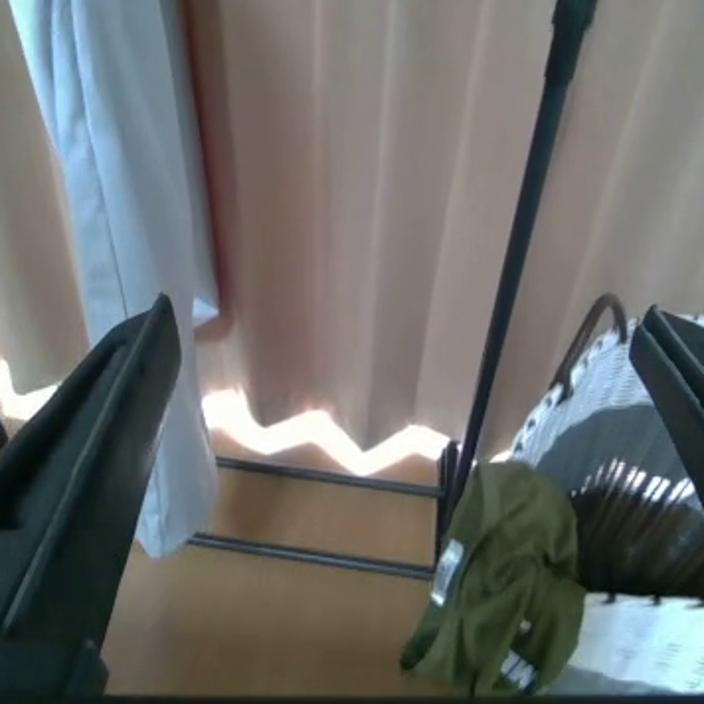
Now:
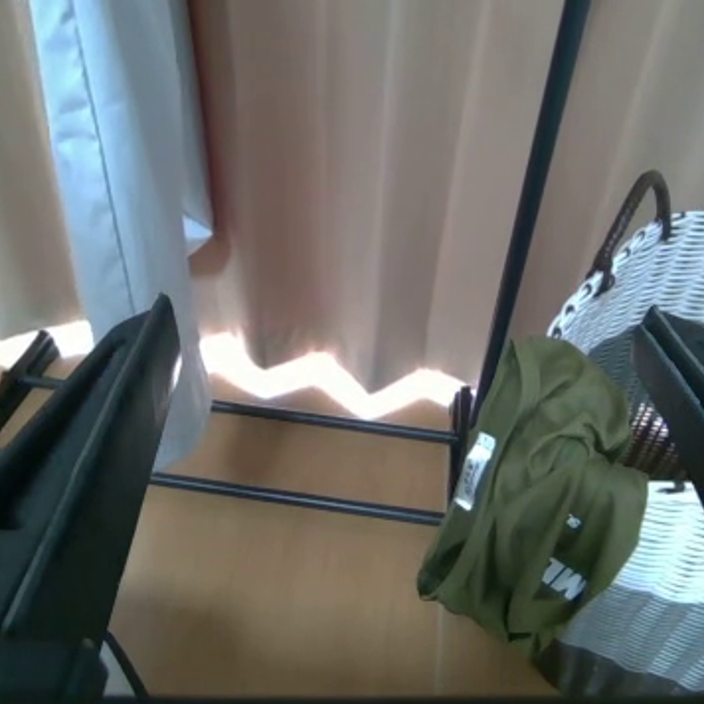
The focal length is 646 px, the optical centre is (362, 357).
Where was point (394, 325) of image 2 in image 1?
[386, 388]
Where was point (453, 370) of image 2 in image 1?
[441, 427]
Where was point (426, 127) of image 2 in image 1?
[415, 223]
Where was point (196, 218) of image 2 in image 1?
[204, 299]
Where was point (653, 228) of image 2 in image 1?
[610, 338]
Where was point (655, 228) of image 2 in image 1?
[612, 338]
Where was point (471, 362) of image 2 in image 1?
[457, 421]
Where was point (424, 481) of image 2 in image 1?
[413, 536]
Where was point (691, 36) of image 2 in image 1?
[652, 156]
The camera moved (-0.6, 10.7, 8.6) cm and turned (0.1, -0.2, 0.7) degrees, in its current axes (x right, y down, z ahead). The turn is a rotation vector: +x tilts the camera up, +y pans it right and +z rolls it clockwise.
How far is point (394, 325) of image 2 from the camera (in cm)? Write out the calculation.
In image 1: (386, 388)
Lens distortion: small
With the camera's turn undone = (386, 388) rotated by (-0.1, 0.2, -0.7) degrees = (389, 389)
Parallax in y = 389 - 325 = 64 px
Pixels from centre = 389 - 357 = 32 px
Depth = (focal length × move down - pixels from centre × move ahead) / parallax = (646 × 10.7 - 32 × 8.6) / 64 = (6912.2 - 275.2) / 64 = 6637 / 64 = 103.7 cm
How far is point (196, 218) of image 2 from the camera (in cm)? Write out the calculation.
In image 1: (204, 299)
Lens distortion: small
With the camera's turn undone = (204, 299) rotated by (-0.1, 0.2, -0.7) degrees = (206, 302)
Parallax in y = 302 - 218 = 84 px
Pixels from centre = 302 - 357 = -55 px
Depth = (focal length × move down - pixels from centre × move ahead) / parallax = (646 × 10.7 - (-55) × 8.6) / 84 = (6912.2 - (-473)) / 84 = 7385.2 / 84 = 87.9 cm
